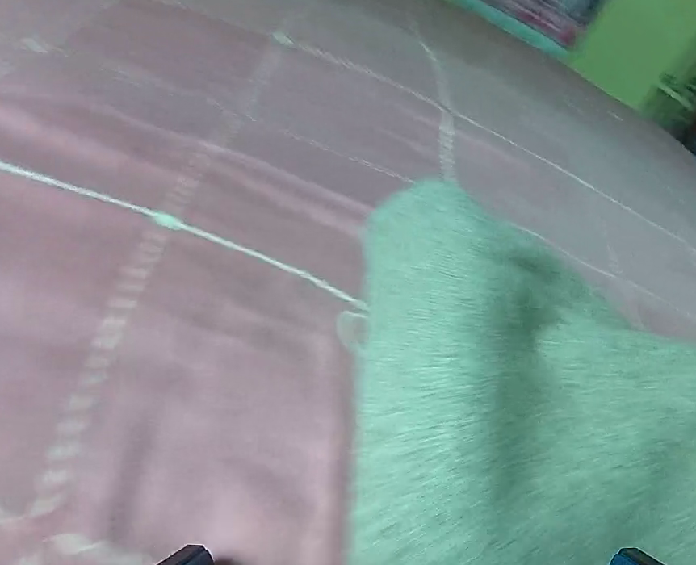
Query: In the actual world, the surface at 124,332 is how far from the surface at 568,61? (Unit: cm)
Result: 194.1cm
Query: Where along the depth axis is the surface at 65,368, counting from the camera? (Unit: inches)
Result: 6.4in
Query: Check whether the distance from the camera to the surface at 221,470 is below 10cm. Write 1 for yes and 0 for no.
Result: 0
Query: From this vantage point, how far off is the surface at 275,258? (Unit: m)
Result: 0.247m
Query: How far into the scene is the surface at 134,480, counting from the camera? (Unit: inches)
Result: 5.7in
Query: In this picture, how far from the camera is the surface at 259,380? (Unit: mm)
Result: 191mm
